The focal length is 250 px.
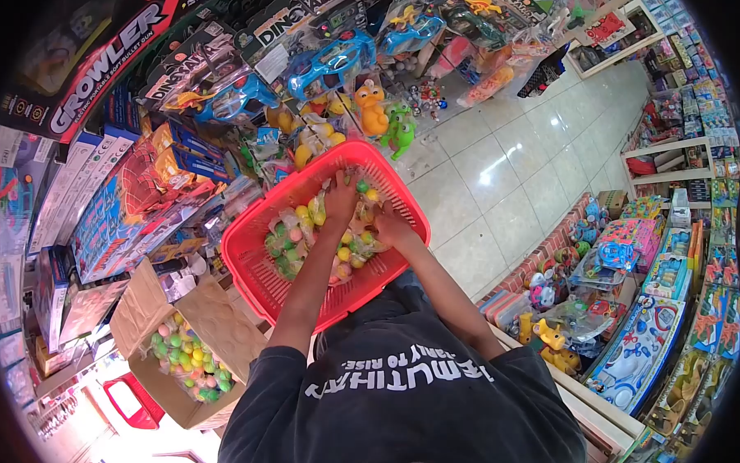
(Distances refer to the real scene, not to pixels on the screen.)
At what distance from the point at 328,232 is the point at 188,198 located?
0.301 m

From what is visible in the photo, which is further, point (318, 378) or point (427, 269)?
point (427, 269)

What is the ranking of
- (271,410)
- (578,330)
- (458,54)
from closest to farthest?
(271,410) < (578,330) < (458,54)

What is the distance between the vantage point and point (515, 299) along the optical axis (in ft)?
3.963

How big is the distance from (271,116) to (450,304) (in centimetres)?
67.5

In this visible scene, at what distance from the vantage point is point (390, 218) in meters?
0.534

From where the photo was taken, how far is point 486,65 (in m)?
0.947

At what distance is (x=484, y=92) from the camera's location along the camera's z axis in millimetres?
910

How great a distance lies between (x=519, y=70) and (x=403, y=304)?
1075 mm

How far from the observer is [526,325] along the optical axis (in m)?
1.089

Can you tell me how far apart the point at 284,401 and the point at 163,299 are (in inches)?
18.74

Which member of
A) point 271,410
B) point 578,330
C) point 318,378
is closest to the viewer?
point 271,410

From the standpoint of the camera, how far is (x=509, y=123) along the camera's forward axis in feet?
4.914

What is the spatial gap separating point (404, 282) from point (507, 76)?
95.0 centimetres

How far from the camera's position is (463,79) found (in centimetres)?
133.0

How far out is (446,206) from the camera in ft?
4.627

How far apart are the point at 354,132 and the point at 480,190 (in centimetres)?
101.4

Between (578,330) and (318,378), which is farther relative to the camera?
(578,330)

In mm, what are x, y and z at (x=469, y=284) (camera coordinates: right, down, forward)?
(637, 335, 1511)

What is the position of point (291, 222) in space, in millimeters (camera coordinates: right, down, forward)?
(-201, -23, 627)

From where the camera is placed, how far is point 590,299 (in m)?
1.304

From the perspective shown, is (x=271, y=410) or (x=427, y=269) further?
(x=427, y=269)

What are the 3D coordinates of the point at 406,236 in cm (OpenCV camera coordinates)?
(7.0, 1.0, 48.7)
